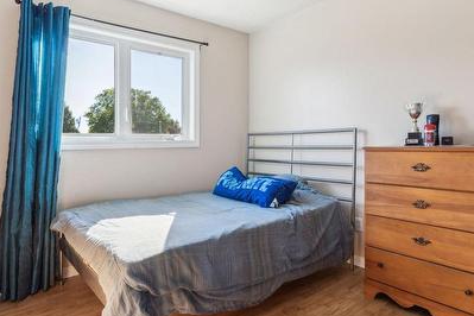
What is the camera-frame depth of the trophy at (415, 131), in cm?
217.4
